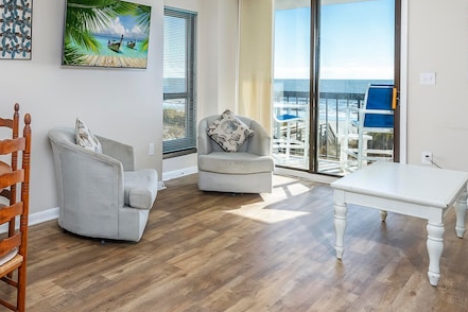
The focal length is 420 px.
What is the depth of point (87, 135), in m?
3.322
